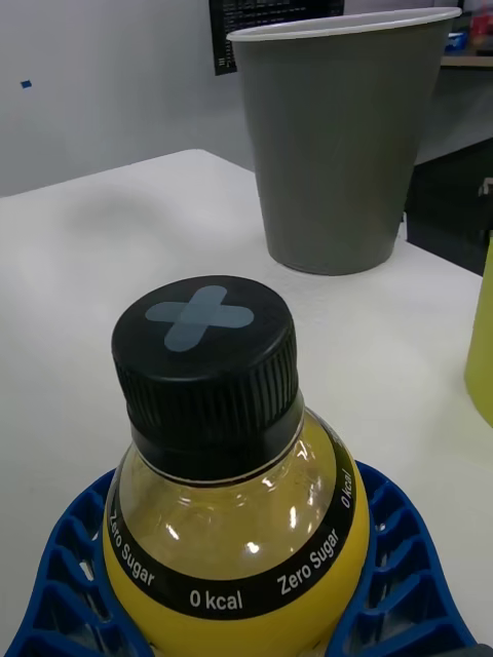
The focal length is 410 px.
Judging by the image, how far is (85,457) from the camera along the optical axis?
11.76 inches

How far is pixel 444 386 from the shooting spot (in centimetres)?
32.2

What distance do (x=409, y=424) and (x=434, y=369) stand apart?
0.221 ft

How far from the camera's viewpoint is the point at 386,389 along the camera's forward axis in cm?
32.5

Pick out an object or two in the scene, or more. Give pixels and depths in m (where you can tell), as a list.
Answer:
- gray bin (333, 155): 0.367 m
- plastic bottle (236, 534)

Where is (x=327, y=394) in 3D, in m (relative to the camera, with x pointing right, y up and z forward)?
(0.069, -0.051, 0.328)

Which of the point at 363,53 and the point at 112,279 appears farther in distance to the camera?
the point at 112,279

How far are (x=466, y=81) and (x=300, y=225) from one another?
9.631 feet

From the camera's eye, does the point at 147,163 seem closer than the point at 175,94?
Yes

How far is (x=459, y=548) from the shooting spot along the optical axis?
0.228 meters

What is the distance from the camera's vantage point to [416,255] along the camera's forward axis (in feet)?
1.579

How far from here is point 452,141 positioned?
110.36 inches

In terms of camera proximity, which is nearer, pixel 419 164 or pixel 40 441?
pixel 40 441

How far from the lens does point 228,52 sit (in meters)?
1.380

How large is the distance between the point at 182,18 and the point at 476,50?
1.212m

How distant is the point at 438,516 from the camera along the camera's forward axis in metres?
0.243

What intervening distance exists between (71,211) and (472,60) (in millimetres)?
1769

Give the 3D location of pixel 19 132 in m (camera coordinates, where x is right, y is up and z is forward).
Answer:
(-0.820, 0.733, 1.464)
